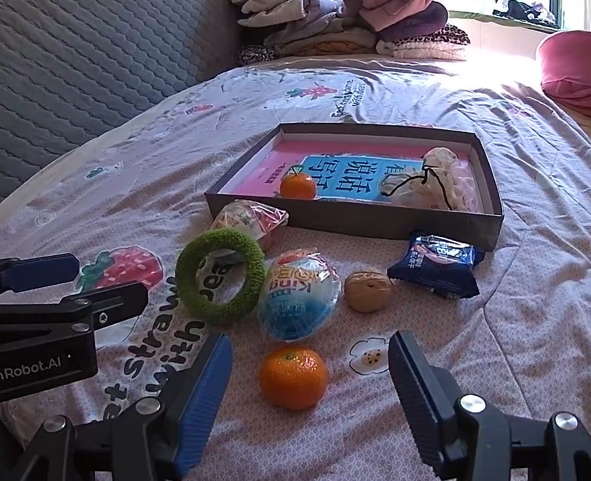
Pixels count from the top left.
At which pixel can you see a quilt, and how far away, in inches?
[535, 285], 8.8 in
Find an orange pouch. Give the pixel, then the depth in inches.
This photo doesn't show any orange pouch.
Give the pixel coordinates of a wrapped snack.
[250, 219]
Distance of the spot at [166, 70] relative to the spot at [481, 168]?
41.0 in.
Any white pouch in view? Answer yes or no.
Yes.
